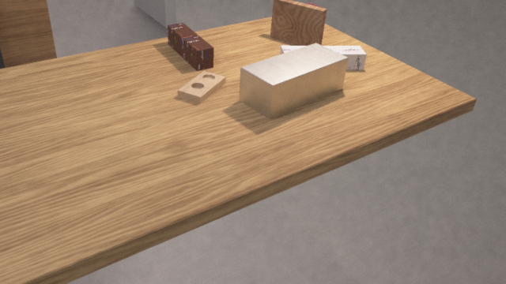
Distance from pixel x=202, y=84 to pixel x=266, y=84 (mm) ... 152
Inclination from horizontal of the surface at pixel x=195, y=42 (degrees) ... 1
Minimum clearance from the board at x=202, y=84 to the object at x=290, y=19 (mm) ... 264
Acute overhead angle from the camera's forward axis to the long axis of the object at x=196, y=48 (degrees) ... 34
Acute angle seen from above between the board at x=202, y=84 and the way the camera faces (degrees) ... 23
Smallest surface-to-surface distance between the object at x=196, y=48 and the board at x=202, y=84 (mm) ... 29
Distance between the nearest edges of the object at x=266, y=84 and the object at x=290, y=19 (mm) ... 119
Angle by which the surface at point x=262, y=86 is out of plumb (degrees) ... 0
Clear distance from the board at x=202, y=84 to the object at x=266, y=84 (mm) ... 54
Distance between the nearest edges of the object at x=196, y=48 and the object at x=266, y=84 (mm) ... 135
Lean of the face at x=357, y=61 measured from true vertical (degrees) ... 0
